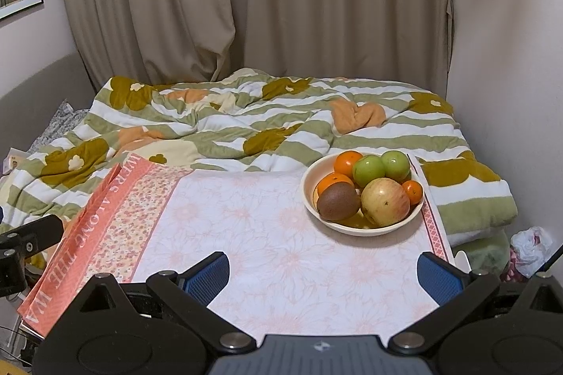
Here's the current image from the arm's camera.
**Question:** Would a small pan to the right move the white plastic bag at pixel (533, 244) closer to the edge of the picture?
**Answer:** No

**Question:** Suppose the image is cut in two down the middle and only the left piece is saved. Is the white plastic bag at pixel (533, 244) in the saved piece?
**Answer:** No

